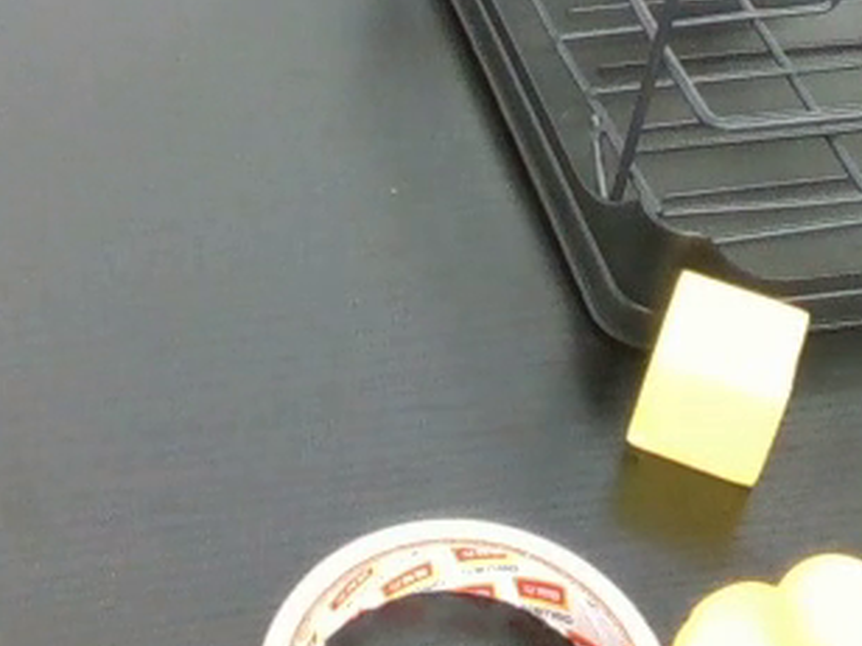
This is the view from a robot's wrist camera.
1. Rotate the picture 90 degrees anticlockwise: which edge, top or bottom, is the yellow cube at x=720, y=370 now closer to?
A) bottom
B) top
B) top
2. In image coordinates where x increases rightward, what sign, negative or positive, does the horizontal displacement from the yellow cube at x=720, y=370 to the tape roll have?
A) positive
B) negative
B) negative
